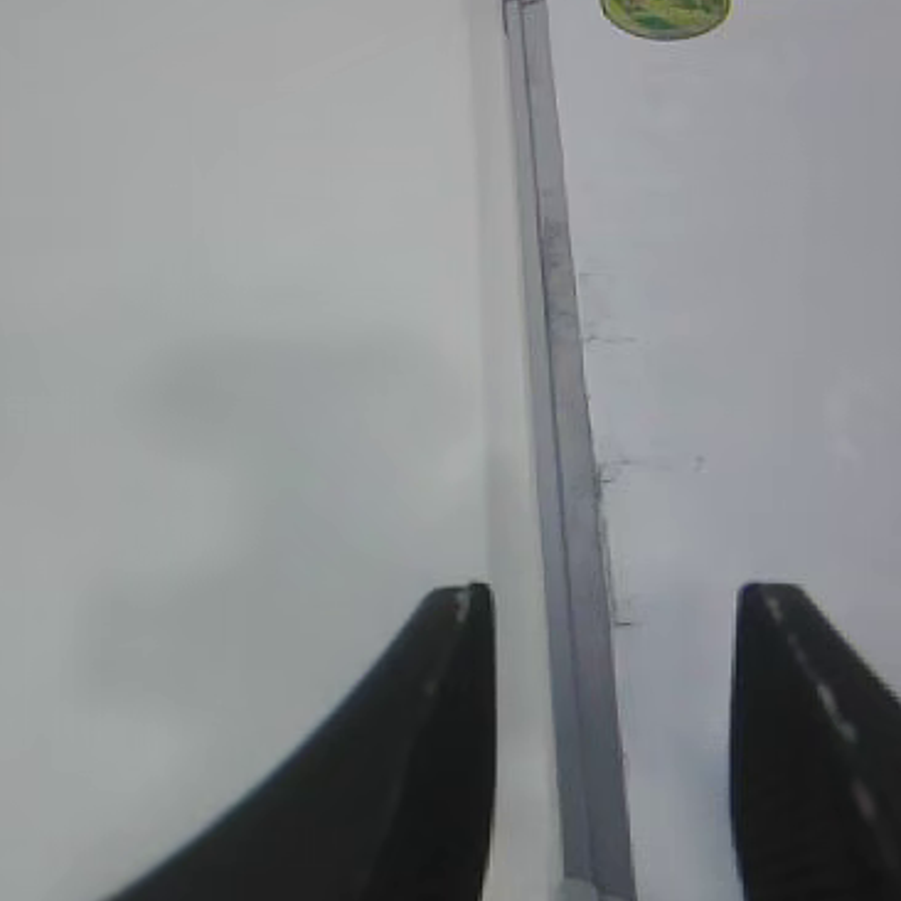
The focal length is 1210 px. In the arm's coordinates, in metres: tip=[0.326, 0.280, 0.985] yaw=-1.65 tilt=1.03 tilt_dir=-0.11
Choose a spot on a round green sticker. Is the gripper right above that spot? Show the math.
Round green sticker: at (668, 1)
Going straight down, the gripper lands: below the image
Error right in the image ≈ 0.038 m
Error up in the image ≈ 0.383 m
Image right, in the arm's axes = (cos(yaw), sin(yaw)) = (cos(-1.65), sin(-1.65)) = (-0.079, -0.997)
Image up, in the arm's axes = (-sin(yaw), cos(yaw)) = (0.997, -0.079)
Move = error right * image right + error up * image up = 0.038 * (-0.079, -0.997) + 0.383 * (0.997, -0.079) = (0.379, -0.068) m
Target = tip + move = (0.326, 0.280) + (0.379, -0.068) = (0.705, 0.212) m
Length of the move = sqrt(0.379^2 + (-0.068)^2) = 0.385 m
Lined up (within 0.02 m)? 0.385 >= 0.02, so no
